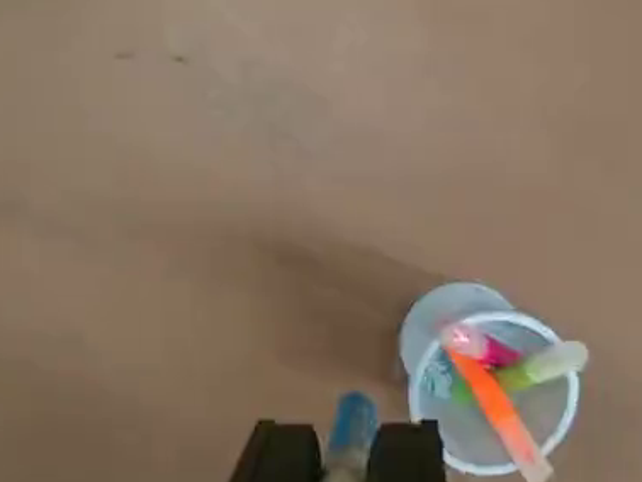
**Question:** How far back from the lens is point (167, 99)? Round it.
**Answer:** roughly 41 centimetres

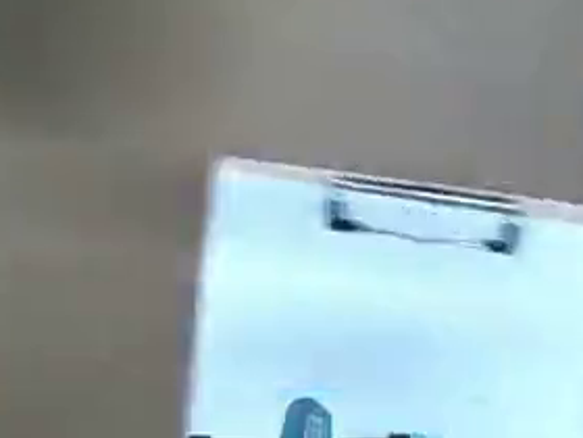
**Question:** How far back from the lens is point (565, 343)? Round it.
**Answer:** roughly 41 centimetres

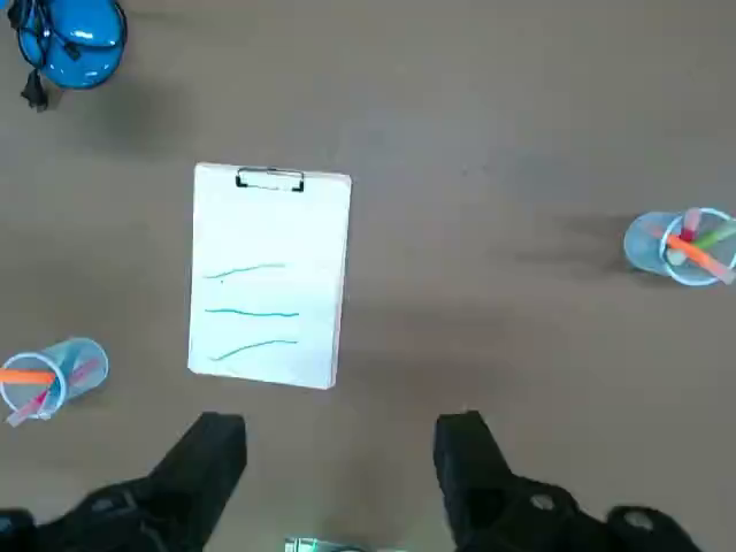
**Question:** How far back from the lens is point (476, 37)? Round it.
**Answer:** roughly 57 centimetres

